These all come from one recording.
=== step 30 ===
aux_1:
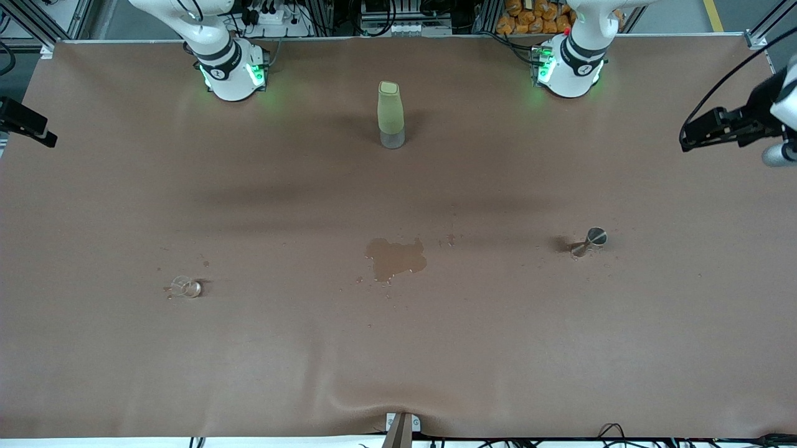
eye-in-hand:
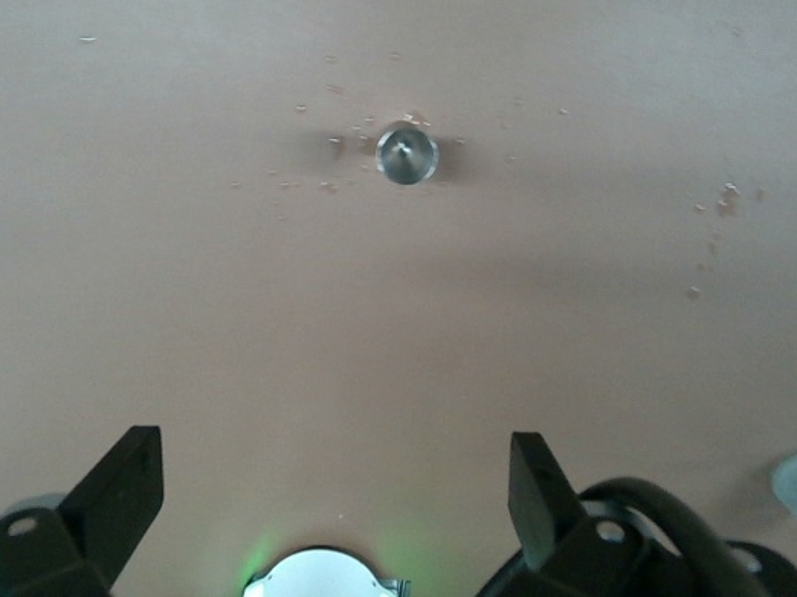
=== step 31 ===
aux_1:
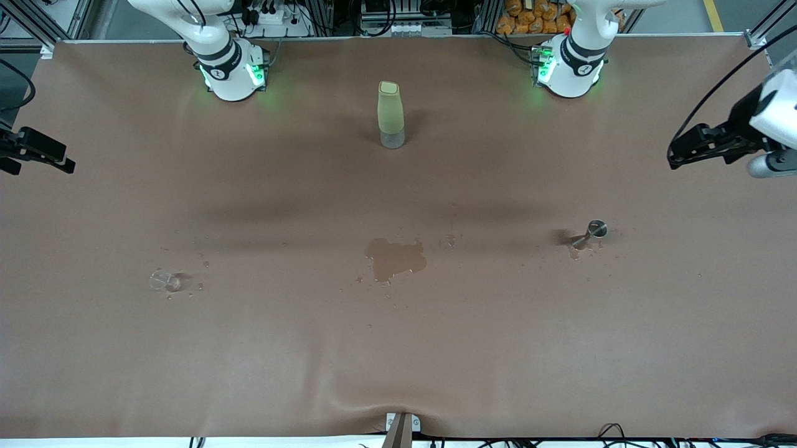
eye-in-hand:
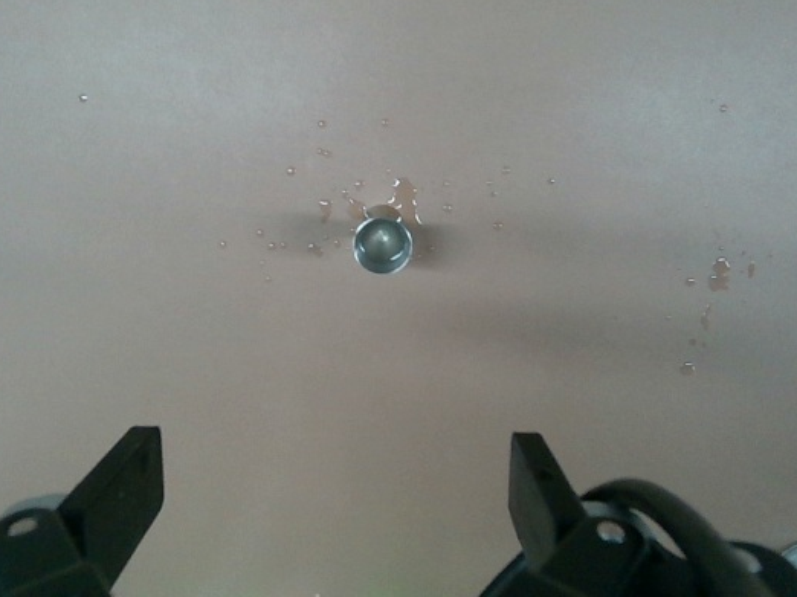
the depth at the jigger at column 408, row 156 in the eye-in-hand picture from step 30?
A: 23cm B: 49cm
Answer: B
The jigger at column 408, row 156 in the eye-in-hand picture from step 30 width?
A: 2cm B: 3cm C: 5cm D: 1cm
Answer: C
